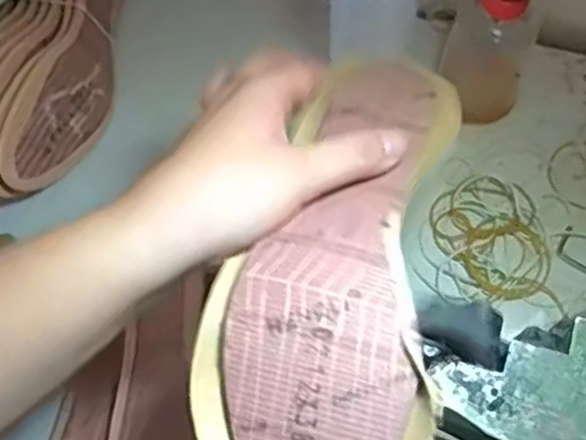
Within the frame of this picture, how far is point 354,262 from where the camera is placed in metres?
0.296

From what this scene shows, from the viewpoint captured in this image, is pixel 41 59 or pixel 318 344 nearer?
pixel 318 344

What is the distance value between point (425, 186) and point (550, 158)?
98 mm

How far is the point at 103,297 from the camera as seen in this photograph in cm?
28.7

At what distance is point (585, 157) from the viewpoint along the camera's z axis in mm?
512

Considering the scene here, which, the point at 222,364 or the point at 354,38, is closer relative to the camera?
the point at 222,364

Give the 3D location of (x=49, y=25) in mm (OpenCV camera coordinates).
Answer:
(-169, -134, 515)

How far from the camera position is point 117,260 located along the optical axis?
0.932 feet

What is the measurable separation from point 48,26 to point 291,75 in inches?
10.03

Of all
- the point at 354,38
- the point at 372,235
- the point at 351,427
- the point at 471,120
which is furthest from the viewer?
the point at 471,120

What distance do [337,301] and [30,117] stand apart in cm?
28.9

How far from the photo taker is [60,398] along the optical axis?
1.524ft

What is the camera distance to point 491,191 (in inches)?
20.00

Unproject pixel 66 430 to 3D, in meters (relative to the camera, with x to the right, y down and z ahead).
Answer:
(-0.145, 0.135, 0.447)

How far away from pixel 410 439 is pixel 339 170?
4.73 inches

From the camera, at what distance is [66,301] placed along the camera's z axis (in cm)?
28.2

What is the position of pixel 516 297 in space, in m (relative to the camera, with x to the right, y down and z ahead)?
(0.155, 0.054, 0.470)

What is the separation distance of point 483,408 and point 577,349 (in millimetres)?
48

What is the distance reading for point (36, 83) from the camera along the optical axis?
1.579 ft

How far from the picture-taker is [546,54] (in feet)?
1.831

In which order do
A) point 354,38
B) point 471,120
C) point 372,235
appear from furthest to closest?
point 471,120 → point 354,38 → point 372,235

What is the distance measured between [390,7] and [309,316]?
8.94 inches
